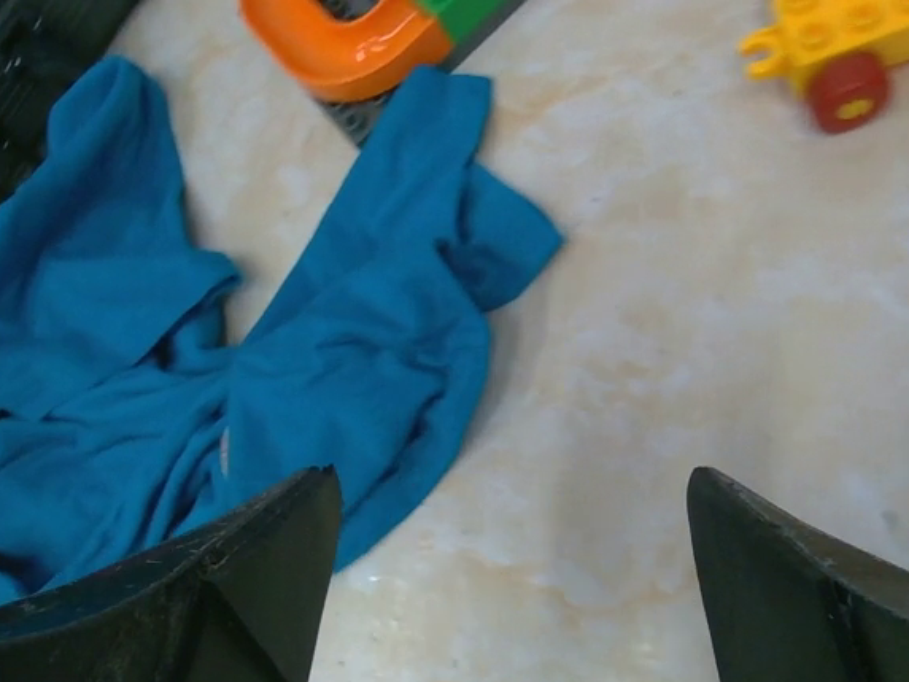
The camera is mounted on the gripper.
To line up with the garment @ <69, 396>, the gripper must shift left.
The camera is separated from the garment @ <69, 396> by 305 millimeters.
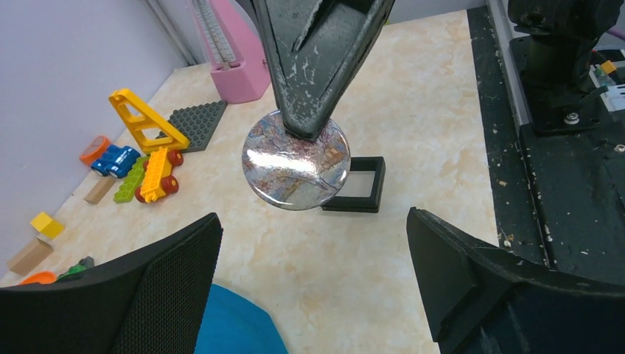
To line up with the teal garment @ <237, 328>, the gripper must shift left.
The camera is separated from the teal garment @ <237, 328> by 277 millimeters.
